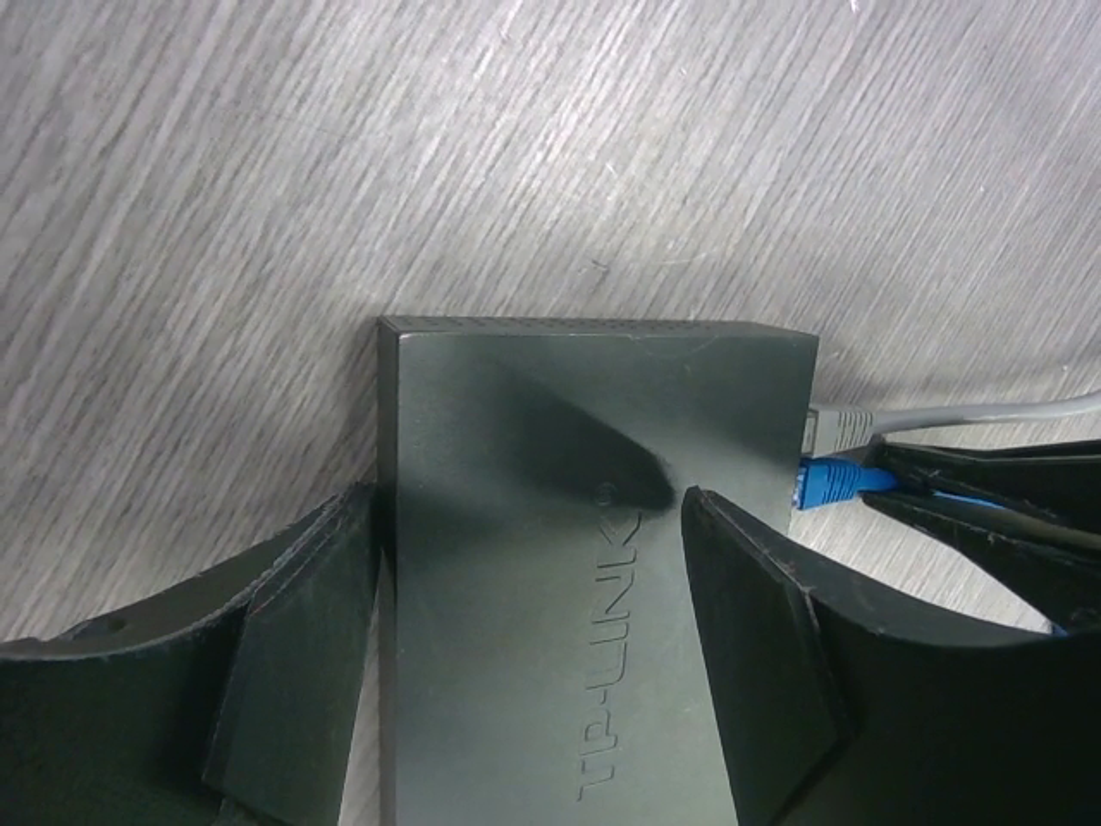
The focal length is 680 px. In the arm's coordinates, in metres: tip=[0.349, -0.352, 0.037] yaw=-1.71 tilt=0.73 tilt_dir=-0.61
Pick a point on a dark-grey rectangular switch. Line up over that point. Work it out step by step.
Dark-grey rectangular switch: pixel (544, 446)
Going straight down, the gripper lands at: (537, 499)
Gap right in the picture: about -0.003 m
Gap up in the picture: about 0.016 m
Picture right, in the arm's axes = (cos(yaw), sin(yaw)) = (cos(-1.71), sin(-1.71)) = (-0.139, -0.990)
Picture up, in the arm's axes = (-sin(yaw), cos(yaw)) = (0.990, -0.139)
Move = gap right * picture right + gap up * picture up = -0.003 * (-0.139, -0.990) + 0.016 * (0.990, -0.139) = (0.016, 0.001) m
Goal = tip + move = (0.349, -0.352) + (0.016, 0.001) = (0.365, -0.351) m
Distance to move = sqrt(0.016^2 + 0.001^2) = 0.016 m
Lined up already (within 0.02 m)? 0.016 < 0.02, so yes
